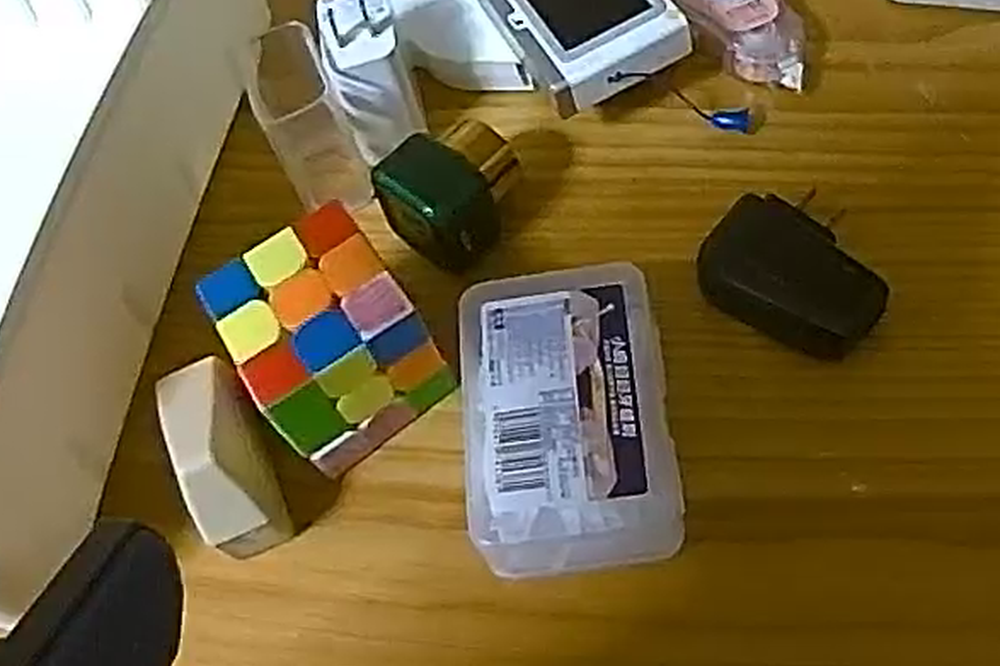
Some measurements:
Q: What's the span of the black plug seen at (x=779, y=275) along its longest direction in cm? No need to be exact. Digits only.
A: 6
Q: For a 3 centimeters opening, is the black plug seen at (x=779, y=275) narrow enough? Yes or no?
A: no
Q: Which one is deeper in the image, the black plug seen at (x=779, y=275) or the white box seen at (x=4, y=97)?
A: white box
